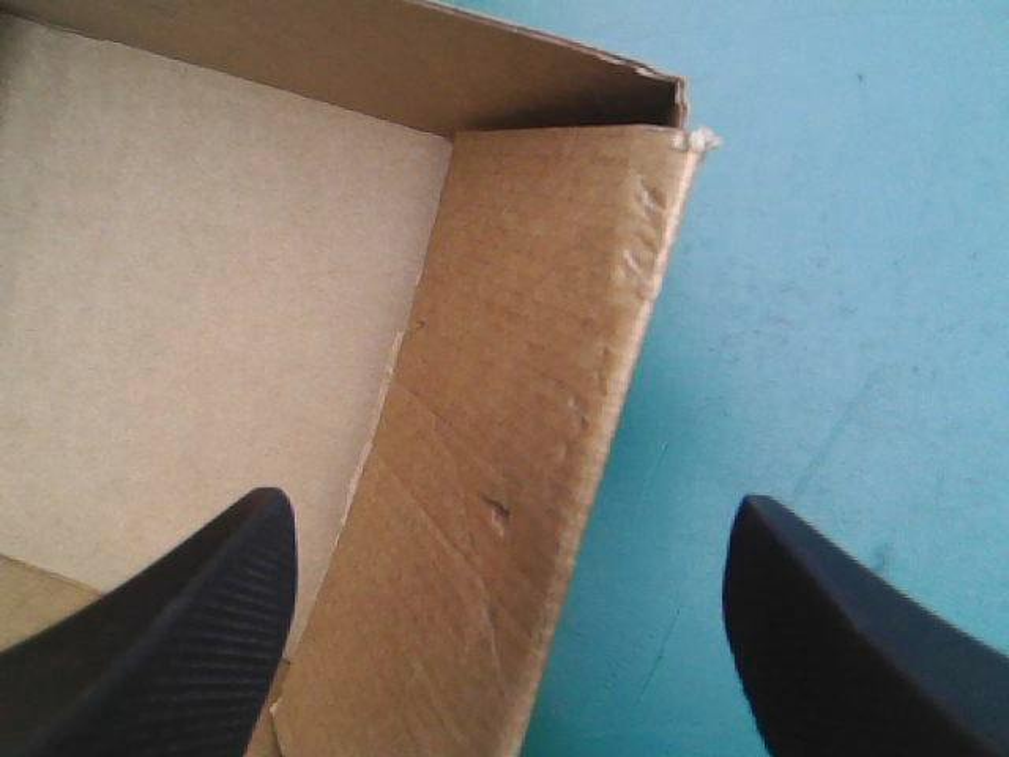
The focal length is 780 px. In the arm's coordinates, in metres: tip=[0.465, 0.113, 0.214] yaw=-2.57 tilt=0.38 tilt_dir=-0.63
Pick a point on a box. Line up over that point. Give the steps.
Box: pixel (335, 251)
Where the gripper would land: (521, 524)
Offset right in the image ~ -0.073 m
Offset up in the image ~ 0.059 m
Image right, in the arm's axes = (cos(yaw), sin(yaw)) = (cos(-2.57), sin(-2.57)) = (-0.841, -0.541)
Image up, in the arm's axes = (-sin(yaw), cos(yaw)) = (0.541, -0.841)
Move = offset right * image right + offset up * image up = -0.073 * (-0.841, -0.541) + 0.059 * (0.541, -0.841) = (0.093, -0.010) m
New position = tip + move = (0.465, 0.113) + (0.093, -0.010) = (0.558, 0.103) m
Distance to move = sqrt(0.093**2 + (-0.010)**2) = 0.094 m
Lined up before the move (within 0.02 m)? 0.094 >= 0.02, so no
